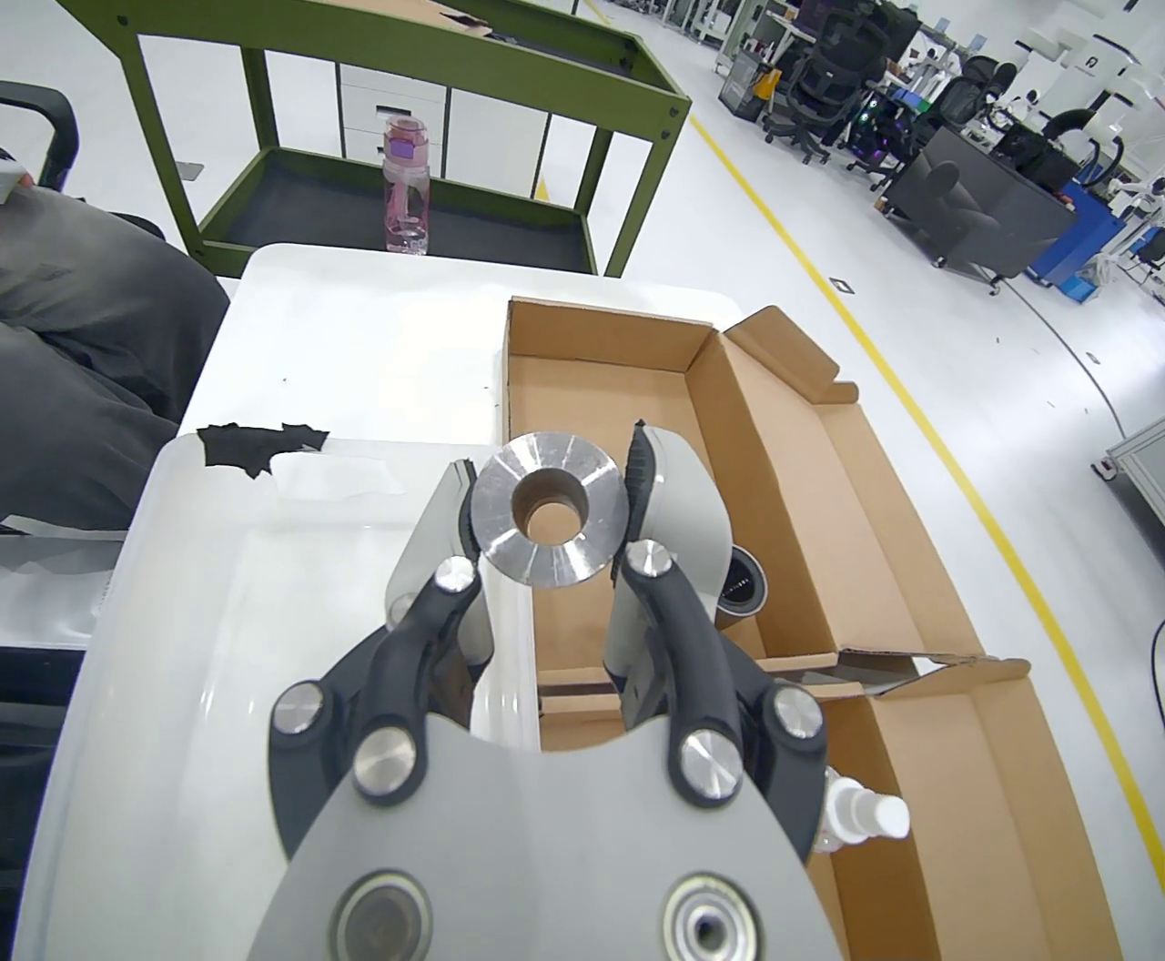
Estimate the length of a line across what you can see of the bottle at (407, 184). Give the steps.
Real span ≈ 7.2 cm
Opposite edges: (384, 184), (429, 184)
Apparent span = 429 - 384 = 45 px
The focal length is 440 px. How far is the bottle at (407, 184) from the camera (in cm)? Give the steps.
Depth = focal length · real span / apparent span = 440 · 7.2 / 45 = 70.4 cm
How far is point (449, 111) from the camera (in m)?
1.580
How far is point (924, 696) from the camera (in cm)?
31.1
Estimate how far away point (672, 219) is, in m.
2.087
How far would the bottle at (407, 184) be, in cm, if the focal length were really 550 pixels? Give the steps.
Depth = focal length · real span / apparent span = 550 · 7.2 / 45 = 88.0 cm
